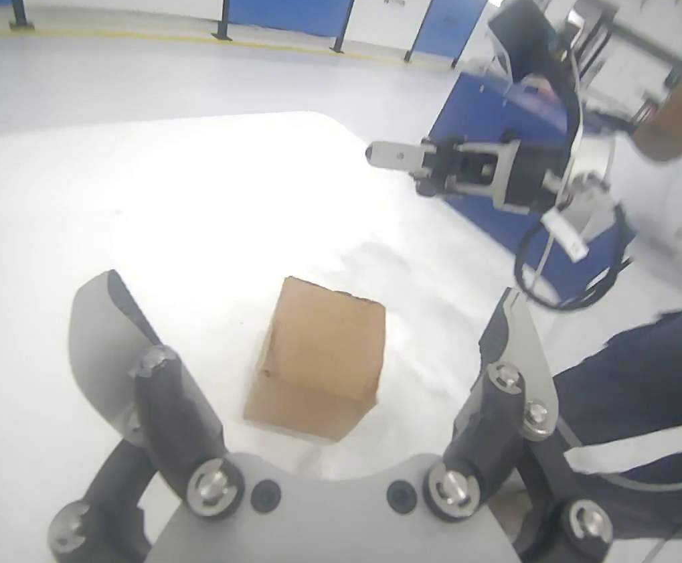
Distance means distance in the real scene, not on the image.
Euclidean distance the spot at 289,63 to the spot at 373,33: 1.468 m
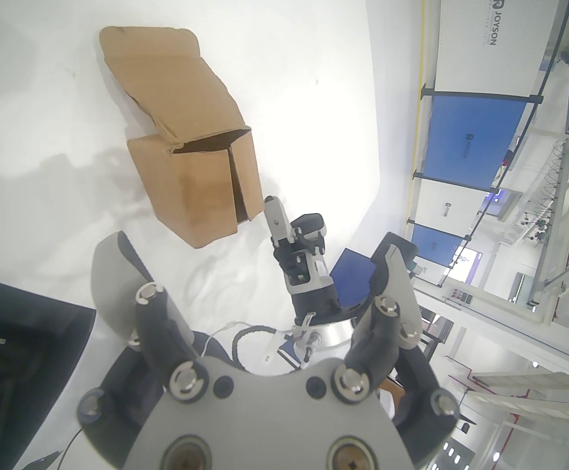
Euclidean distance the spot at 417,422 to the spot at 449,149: 3.936 m
